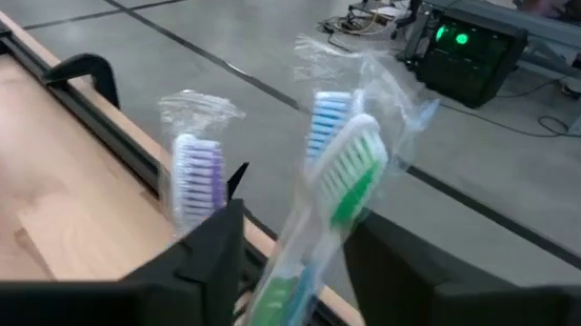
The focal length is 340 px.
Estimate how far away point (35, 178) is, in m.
0.308
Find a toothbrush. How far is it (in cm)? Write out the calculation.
Location: (198, 170)
Opposite edges: (171, 184), (224, 184)
Span in the image = 224 - 171 = 53 px
Actual span ≈ 1.7 cm
Depth = focal length × actual span / span in the image = 340 × 1.7 / 53 = 10.9 cm
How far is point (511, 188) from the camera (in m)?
1.668
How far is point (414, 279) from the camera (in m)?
0.062
